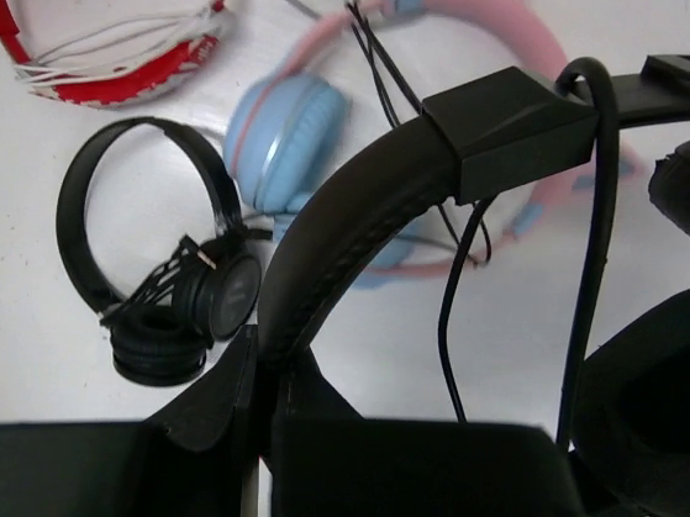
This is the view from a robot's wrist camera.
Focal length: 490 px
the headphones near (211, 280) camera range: 31 centimeters
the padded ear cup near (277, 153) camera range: 27 centimeters
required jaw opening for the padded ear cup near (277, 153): 6 centimeters
